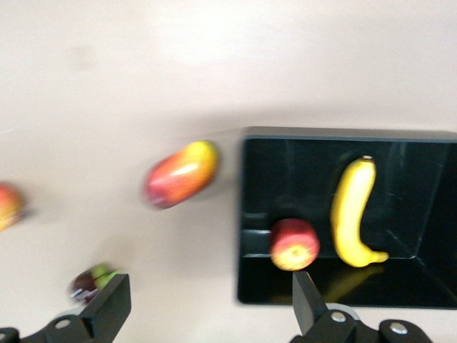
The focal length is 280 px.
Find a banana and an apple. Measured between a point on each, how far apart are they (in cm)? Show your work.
Banana: pixel (355, 184), depth ≈ 39.3 cm
Apple: pixel (294, 241), depth ≈ 39.4 cm
Gap in the image plane ≈ 12.0 cm
Depth gap = 39.4 - 39.3 = 0.1 cm
Straight-line distance = sqrt(gap in the image plane^2 + depth gap^2) = sqrt(12.0^2 + 0.1^2) = 12.0 cm
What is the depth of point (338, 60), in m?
0.36
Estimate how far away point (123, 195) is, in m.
0.43
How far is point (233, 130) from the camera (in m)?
0.40
